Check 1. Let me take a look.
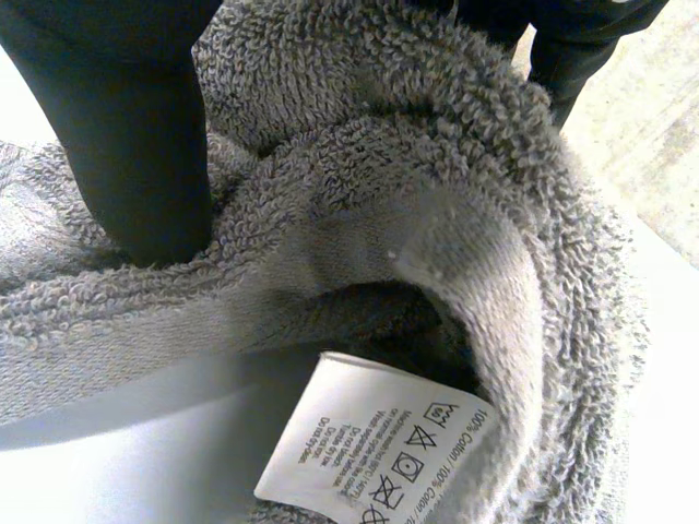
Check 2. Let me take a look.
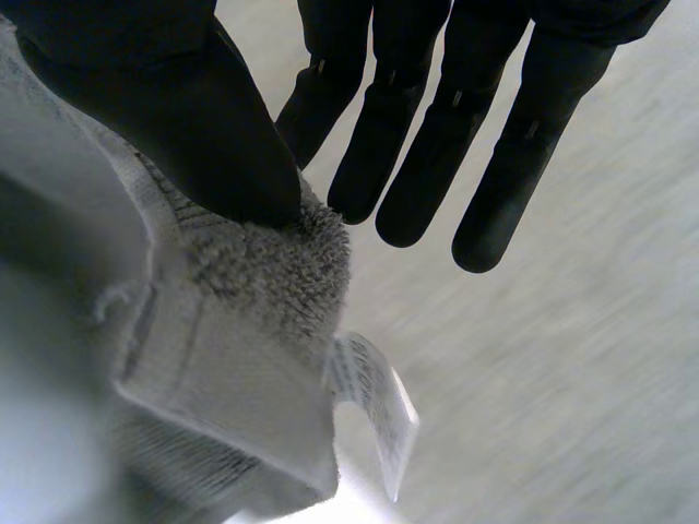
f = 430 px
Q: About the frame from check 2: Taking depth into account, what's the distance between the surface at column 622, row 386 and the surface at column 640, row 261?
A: 0.154 m
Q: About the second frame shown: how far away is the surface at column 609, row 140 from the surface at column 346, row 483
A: 0.542 m
